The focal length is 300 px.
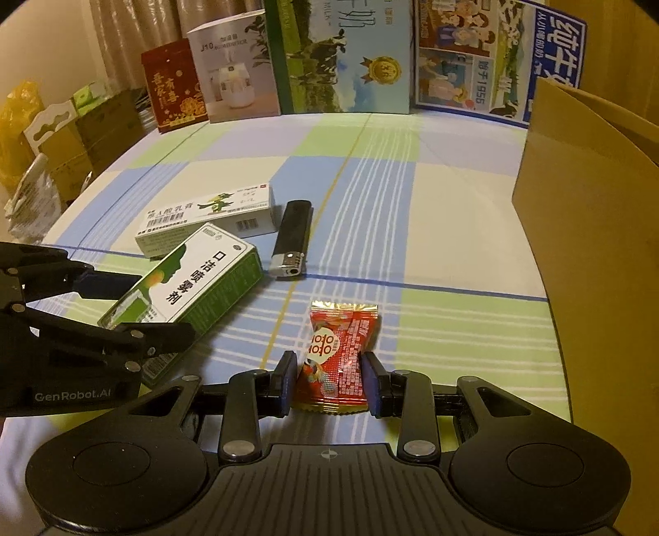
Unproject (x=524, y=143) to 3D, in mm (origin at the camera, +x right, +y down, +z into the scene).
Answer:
(282, -204, 344)

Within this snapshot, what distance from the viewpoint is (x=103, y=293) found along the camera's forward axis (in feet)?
0.537

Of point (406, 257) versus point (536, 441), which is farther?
point (406, 257)

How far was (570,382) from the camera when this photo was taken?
13.7 cm

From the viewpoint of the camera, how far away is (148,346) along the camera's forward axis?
13.7 cm

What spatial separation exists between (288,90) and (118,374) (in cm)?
45.3

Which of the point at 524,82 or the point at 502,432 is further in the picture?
the point at 524,82

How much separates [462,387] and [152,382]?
0.173 metres

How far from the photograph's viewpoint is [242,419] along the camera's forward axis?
6.9 centimetres

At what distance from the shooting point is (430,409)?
0.073 m

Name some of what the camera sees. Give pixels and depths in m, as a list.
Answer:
- red candy packet [338, 355]: 0.145 m
- lighter [293, 239]: 0.234 m
- ointment box [206, 219]: 0.230 m

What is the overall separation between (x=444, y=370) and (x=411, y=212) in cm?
14.2

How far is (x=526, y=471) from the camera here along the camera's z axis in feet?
0.143

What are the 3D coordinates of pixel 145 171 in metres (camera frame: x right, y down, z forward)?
(-0.269, -0.169, 0.378)

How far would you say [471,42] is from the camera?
1.018 ft

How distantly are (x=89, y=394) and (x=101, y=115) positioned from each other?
1231mm

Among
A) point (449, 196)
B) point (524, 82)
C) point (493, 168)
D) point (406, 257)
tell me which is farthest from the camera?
point (524, 82)

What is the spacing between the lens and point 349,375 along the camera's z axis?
0.458ft
